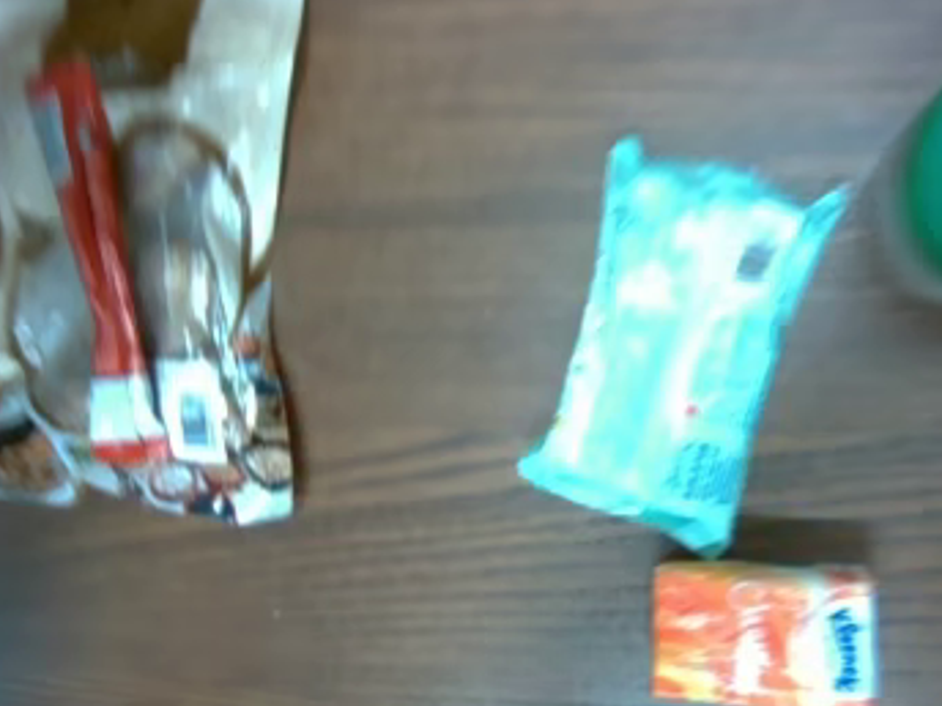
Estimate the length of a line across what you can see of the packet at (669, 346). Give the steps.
True span ≈ 12.8 cm
Endpoints: (613, 511), (731, 167)
Apparent span = √((731 − 613)² + (511 − 167)²) = 364 px
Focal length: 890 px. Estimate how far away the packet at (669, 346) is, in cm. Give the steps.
Depth = focal length × true span ÷ apparent span = 890 × 12.8 ÷ 364 = 31.3 cm
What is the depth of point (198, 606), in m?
0.407
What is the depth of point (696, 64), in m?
0.311
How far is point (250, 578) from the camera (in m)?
0.397
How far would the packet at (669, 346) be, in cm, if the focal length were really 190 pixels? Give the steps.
Depth = focal length × true span ÷ apparent span = 190 × 12.8 ÷ 364 = 6.7 cm
